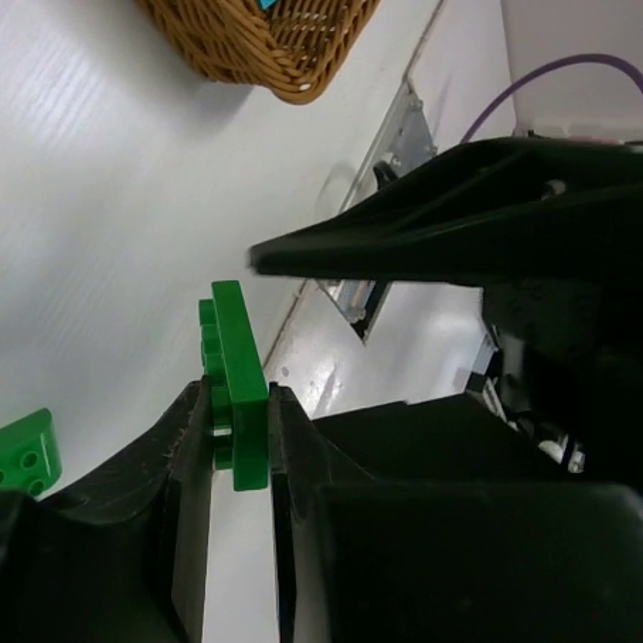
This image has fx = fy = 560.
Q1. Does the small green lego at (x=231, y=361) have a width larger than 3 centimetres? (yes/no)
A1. No.

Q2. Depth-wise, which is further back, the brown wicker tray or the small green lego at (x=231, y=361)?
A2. The brown wicker tray.

